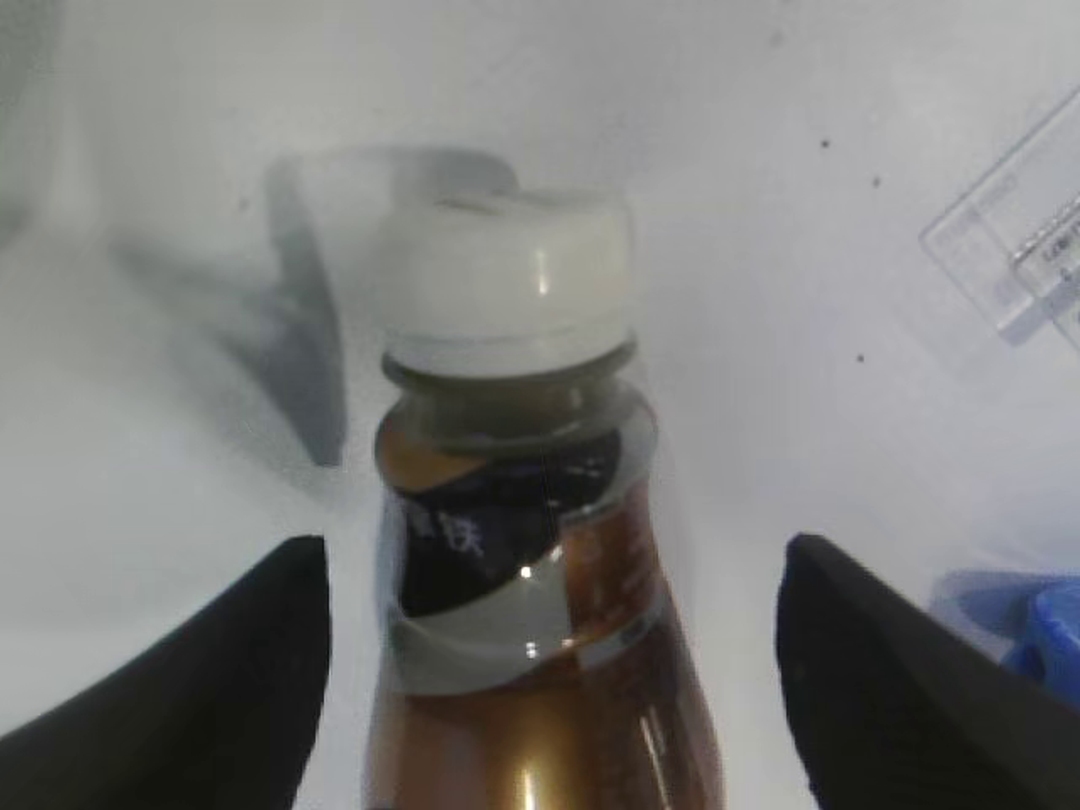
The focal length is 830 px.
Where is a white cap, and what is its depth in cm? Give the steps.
Location: (493, 286)
Opposite edges: (501, 194), (501, 377)
Size in the image = 377 − 194 = 183 px
Actual size ≈ 2.2 cm
Distance from the camera = focal length × actual size ÷ size in the image = 830 × 2.2 ÷ 183 = 10.0 cm
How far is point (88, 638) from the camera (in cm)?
15.0
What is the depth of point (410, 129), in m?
0.12
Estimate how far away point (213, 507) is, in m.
0.14
